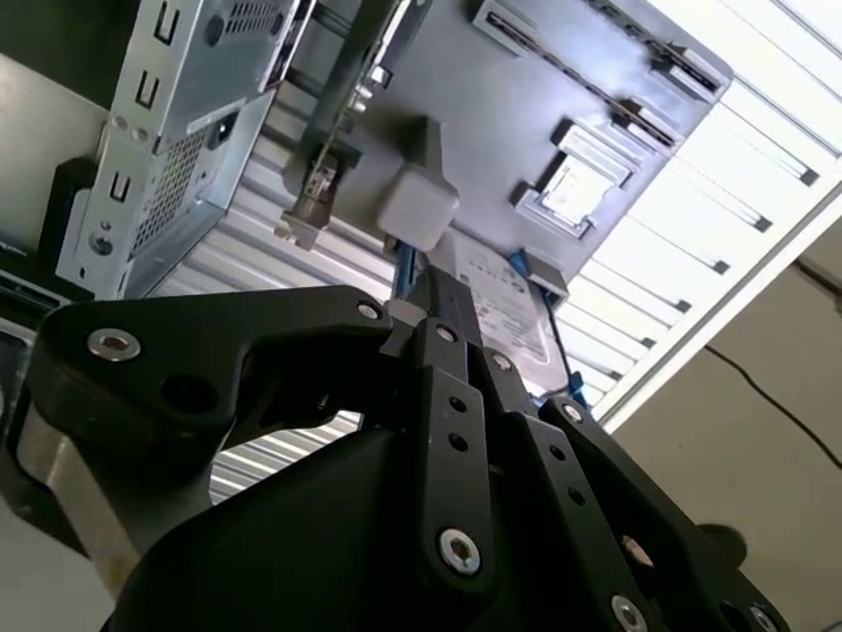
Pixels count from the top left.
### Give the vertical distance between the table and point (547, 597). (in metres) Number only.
0.312

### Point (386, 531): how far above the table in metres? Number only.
0.309

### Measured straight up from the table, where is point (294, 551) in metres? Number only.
0.316

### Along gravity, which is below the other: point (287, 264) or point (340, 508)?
point (287, 264)

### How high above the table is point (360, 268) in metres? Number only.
0.000

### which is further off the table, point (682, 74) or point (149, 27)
point (149, 27)

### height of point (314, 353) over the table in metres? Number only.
0.273

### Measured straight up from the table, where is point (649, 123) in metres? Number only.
0.030

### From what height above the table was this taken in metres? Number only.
0.353

